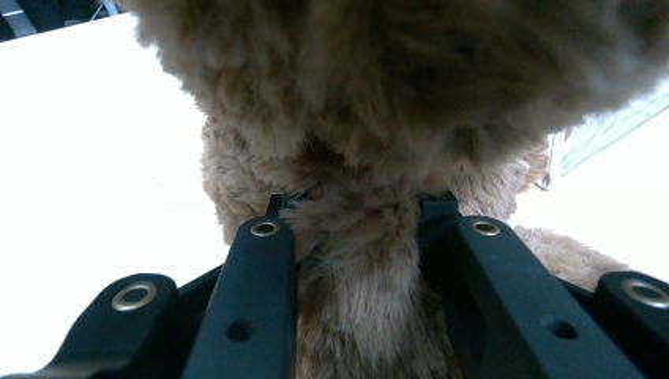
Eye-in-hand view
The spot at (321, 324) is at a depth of 8.0 cm.
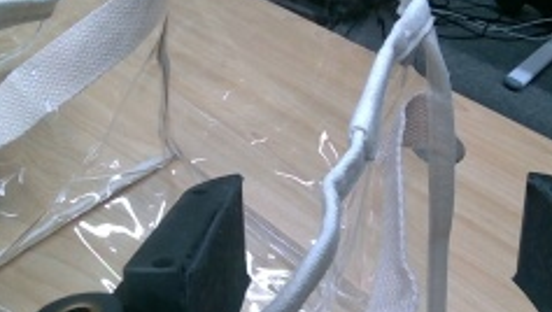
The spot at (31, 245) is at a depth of 34.2 cm.
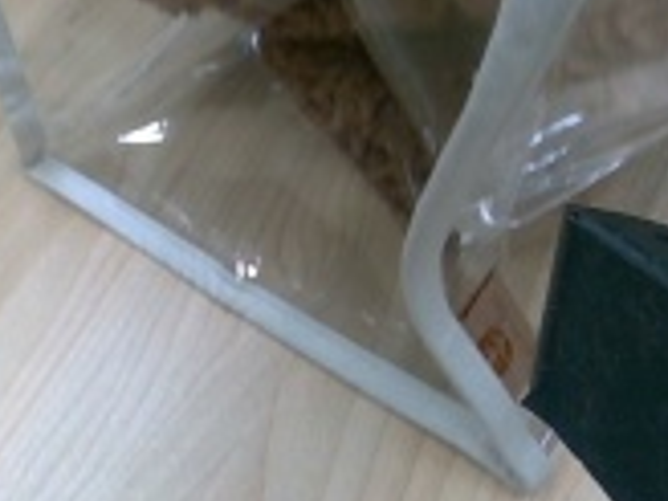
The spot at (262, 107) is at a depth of 32.1 cm.
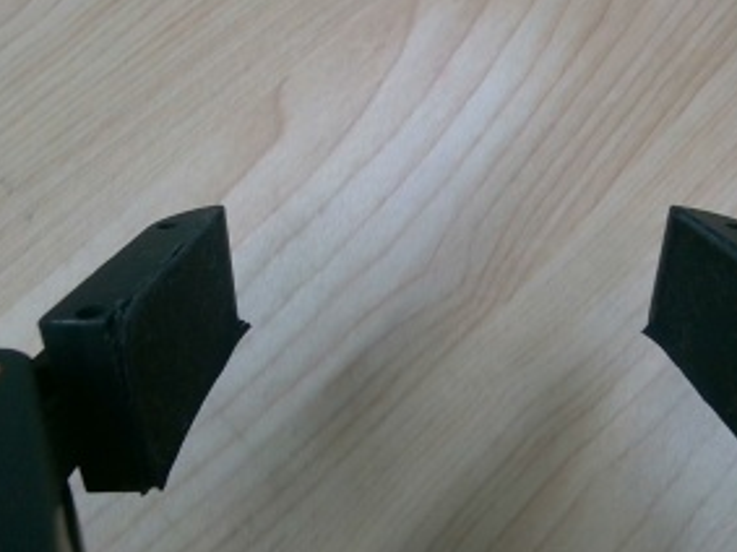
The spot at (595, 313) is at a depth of 12.5 cm.
